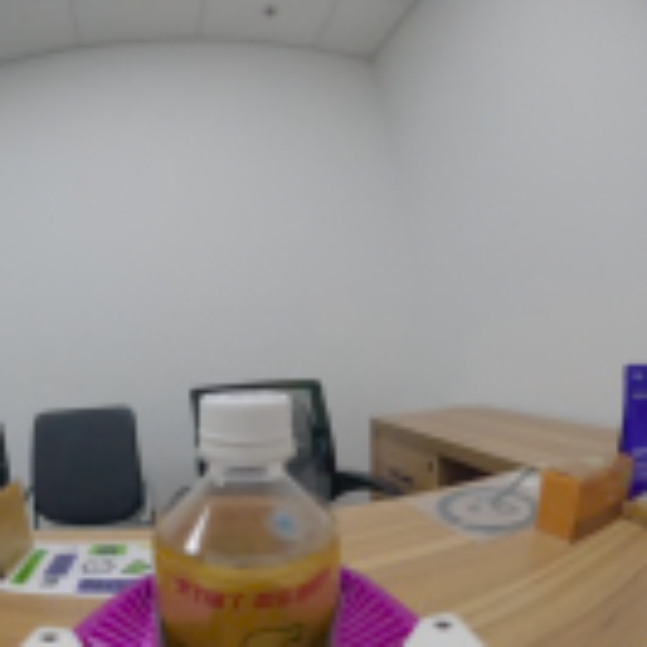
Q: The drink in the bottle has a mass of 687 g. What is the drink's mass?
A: The drink's mass is 687 g.
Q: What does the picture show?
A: It shows a white-capped bottle of amber drink close up at a wooden table in an office-like room with dark chairs.
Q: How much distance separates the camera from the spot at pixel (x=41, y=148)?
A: approx. 4.5 ft
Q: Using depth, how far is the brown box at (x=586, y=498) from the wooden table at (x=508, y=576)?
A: approx. 0.5 ft
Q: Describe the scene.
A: A clear plastic bottle with a white cap and amber liquid stands in front of a bright purple-pink object on a wooden table. An orange box, a blue item and some printed sheets are also on the table. Behind it are dark chairs, a wooden cabinet or desk and plain pale walls.
